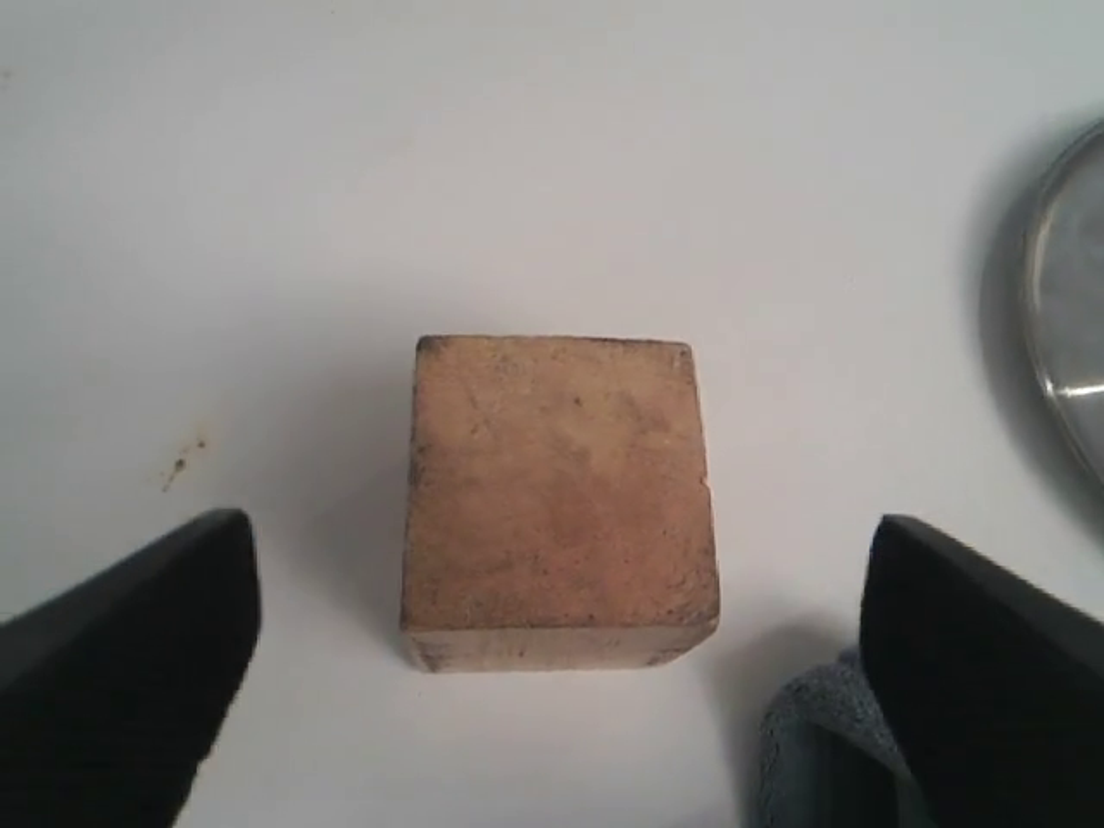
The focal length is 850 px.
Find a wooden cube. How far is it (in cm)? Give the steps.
Position in the image: (556, 492)
Opposite edges: (407, 503), (713, 503)
Apparent size = 713 - 407 = 306 px
Physical size ≈ 7.9 cm
Distance = focal length × physical size / apparent size = 850 × 7.9 / 306 = 21.9 cm
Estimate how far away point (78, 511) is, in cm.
28.3
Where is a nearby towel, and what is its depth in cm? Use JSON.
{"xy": [802, 752], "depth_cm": 25.1}
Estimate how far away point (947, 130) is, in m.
0.387
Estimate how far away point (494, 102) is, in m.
0.371
